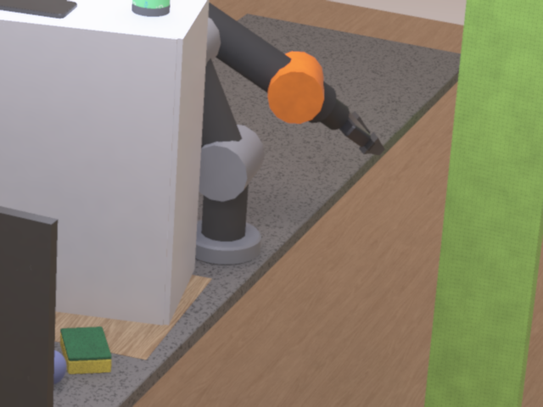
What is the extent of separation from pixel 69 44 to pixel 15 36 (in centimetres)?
8.8

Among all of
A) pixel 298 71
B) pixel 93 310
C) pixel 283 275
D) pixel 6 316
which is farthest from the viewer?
pixel 283 275

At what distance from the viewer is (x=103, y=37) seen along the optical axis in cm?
337.8

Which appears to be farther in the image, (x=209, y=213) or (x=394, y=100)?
(x=394, y=100)

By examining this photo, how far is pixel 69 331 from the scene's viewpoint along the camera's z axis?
3.450 metres

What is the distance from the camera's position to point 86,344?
3413 mm

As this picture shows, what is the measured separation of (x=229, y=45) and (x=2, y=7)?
56.4 centimetres

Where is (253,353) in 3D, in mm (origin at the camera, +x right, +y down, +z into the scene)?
(-47, 384, 5448)

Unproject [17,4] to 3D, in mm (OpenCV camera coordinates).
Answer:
(-411, -322, 3440)

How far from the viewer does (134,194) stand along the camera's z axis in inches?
136.82

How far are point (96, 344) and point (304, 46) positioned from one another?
1.657m

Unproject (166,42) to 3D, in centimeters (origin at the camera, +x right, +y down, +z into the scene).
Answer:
(-16.6, -25.5, 336.4)

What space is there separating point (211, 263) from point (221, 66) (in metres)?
1.051

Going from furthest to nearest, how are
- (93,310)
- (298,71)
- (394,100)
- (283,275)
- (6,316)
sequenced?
(283,275) > (394,100) > (298,71) > (93,310) > (6,316)

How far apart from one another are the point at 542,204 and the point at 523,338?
0.328m

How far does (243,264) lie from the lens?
3804mm

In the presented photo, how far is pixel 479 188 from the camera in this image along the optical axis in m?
4.670

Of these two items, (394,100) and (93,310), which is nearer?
(93,310)

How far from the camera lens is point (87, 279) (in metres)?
3.549

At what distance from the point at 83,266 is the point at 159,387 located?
174.1 centimetres

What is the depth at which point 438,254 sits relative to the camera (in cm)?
608.0

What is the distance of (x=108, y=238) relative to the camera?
3514 millimetres

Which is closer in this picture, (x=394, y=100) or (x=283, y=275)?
(x=394, y=100)
